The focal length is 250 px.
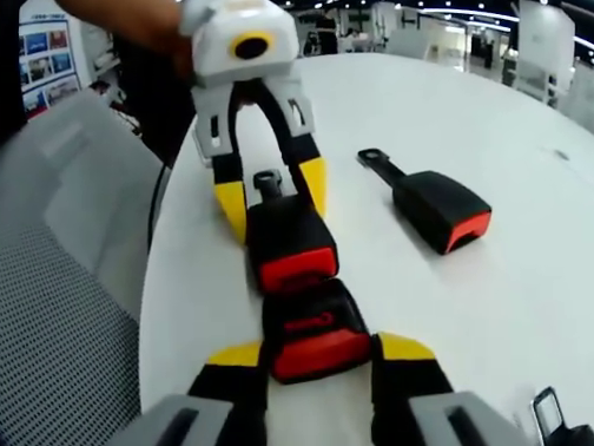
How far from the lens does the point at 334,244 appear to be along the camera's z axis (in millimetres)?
140

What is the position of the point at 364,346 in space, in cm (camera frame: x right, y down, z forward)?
(3.0, 5.6, 10.0)

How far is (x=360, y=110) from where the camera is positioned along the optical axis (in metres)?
0.394

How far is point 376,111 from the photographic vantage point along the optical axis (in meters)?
0.383

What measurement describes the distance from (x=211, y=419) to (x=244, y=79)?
0.670 feet

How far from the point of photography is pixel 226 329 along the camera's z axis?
138 millimetres

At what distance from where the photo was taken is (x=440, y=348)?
4.20 inches

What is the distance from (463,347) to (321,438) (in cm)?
9.0

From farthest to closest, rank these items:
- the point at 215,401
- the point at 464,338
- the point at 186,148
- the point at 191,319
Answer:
the point at 186,148, the point at 191,319, the point at 464,338, the point at 215,401

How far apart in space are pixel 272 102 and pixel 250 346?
174 millimetres

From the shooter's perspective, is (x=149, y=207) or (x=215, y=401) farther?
(x=149, y=207)

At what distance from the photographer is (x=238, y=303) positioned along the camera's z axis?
0.151 meters

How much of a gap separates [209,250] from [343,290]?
117mm

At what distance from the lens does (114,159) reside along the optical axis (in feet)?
0.783

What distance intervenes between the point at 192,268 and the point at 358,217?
0.137 meters

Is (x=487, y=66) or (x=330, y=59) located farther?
(x=487, y=66)

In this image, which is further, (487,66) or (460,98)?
(487,66)

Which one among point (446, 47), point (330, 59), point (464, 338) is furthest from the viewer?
point (446, 47)

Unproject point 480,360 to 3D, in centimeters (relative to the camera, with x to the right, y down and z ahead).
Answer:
(10.0, 7.5, 9.3)

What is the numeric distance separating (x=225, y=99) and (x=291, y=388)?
19.7 centimetres

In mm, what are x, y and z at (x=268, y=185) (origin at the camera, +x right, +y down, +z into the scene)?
(-28, -36, 238)

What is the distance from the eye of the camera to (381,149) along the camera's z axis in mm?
274

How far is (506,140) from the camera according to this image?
0.903 ft
